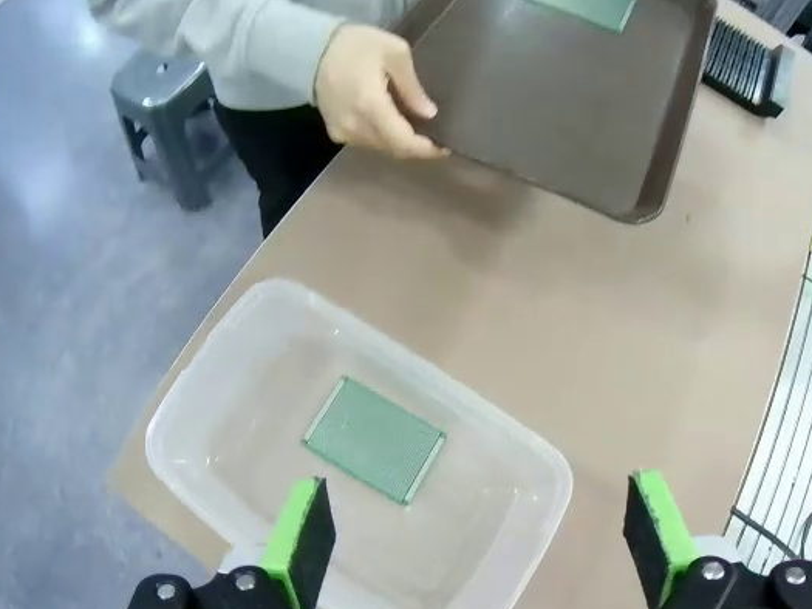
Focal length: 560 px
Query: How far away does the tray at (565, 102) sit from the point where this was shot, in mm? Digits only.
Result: 498
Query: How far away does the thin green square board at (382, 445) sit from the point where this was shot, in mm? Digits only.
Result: 520
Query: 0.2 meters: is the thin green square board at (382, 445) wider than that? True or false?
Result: false
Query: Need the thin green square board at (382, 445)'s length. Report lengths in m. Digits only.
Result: 0.117
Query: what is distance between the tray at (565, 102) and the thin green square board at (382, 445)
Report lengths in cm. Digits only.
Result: 37.1
